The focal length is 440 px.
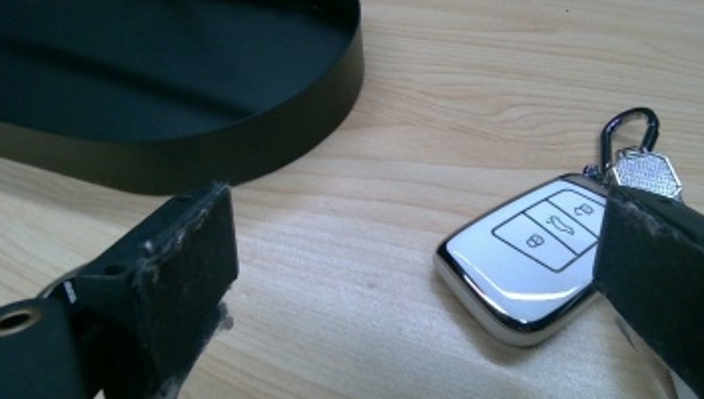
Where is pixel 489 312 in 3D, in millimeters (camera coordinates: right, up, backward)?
(39, -32, -121)

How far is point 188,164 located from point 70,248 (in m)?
0.053

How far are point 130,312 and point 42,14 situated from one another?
0.948 ft

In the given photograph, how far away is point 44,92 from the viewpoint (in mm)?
222

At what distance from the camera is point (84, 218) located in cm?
17.2

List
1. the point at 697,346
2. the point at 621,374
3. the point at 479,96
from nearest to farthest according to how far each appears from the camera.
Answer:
the point at 697,346 < the point at 621,374 < the point at 479,96

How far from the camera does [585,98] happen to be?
7.47 inches

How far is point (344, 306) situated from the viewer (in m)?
0.139

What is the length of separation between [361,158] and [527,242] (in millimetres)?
76

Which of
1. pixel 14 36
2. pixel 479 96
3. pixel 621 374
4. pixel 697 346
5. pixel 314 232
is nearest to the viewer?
pixel 697 346

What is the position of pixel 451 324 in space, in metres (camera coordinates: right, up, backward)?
(0.031, -0.038, -0.132)

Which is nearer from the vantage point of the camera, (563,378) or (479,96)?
(563,378)

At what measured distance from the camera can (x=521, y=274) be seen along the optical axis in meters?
0.123

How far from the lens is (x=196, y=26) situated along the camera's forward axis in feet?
0.815

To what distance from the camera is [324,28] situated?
236 millimetres

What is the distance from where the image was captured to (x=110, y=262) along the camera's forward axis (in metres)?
0.067

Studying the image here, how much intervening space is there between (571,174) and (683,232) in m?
0.086

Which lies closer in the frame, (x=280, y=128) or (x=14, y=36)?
(x=280, y=128)

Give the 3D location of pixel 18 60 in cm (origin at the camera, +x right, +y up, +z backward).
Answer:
(-17.9, 7.5, -24.2)

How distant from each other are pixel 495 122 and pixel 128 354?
16.2cm

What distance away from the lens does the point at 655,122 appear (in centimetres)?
16.8

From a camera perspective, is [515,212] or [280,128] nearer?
[515,212]

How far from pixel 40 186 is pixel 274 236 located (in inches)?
4.12
